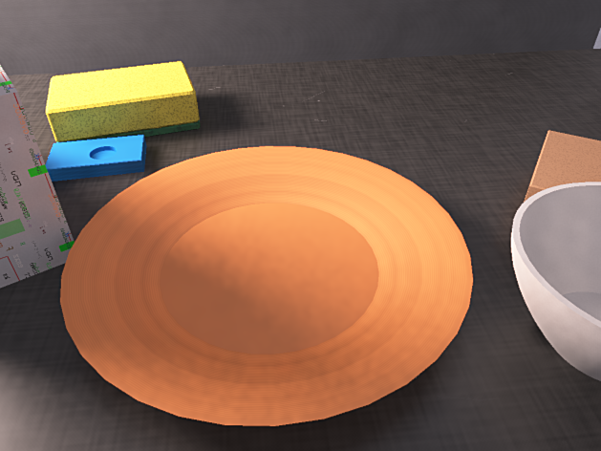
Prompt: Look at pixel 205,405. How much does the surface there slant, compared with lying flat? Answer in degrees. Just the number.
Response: 22

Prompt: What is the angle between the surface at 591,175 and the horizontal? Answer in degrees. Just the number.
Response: 0

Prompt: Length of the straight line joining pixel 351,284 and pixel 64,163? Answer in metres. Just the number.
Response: 0.23

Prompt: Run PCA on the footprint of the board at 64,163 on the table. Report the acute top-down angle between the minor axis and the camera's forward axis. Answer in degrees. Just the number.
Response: 11

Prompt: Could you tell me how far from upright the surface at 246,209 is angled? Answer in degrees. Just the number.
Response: 89

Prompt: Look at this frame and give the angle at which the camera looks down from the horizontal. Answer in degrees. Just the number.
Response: 38

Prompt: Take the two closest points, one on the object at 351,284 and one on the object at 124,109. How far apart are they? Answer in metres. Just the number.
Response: 0.08

